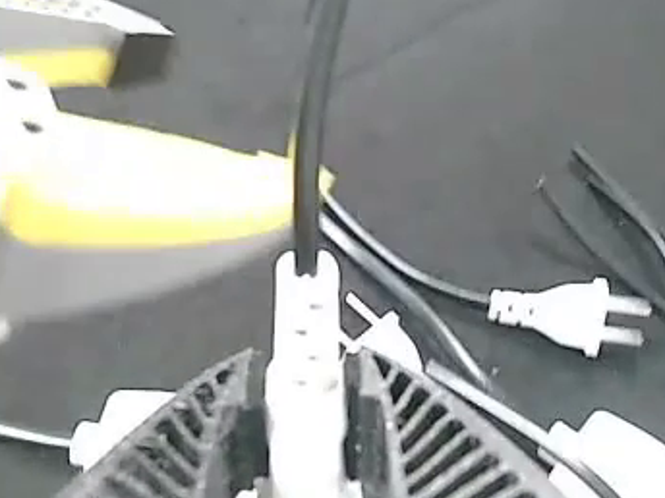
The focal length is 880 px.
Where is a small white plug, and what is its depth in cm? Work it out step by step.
Location: (573, 311)
Edges: (557, 343), (579, 283)
Apparent span = √((579 - 557)² + (343 - 283)²) = 64 px
Physical span ≈ 2.2 cm
Depth = focal length × physical span / apparent span = 880 × 2.2 / 64 = 30.3 cm
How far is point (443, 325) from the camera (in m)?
0.302
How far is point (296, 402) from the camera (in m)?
0.122
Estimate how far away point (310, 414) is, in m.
0.123
